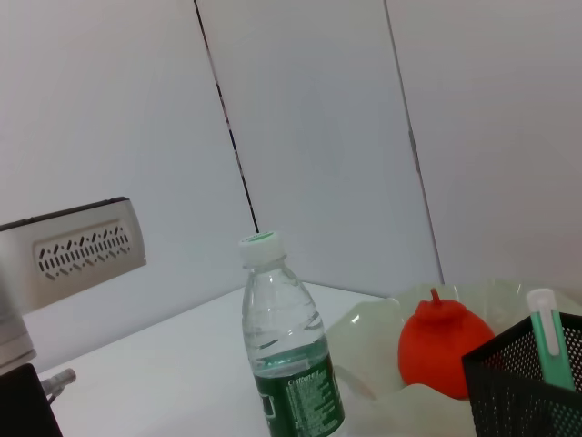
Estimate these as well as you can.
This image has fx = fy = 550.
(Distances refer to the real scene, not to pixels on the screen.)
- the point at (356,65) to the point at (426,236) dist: 21.3cm
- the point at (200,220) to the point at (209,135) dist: 14.2cm
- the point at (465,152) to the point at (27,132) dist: 58.6cm
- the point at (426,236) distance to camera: 63.5cm
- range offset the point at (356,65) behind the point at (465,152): 8.4cm
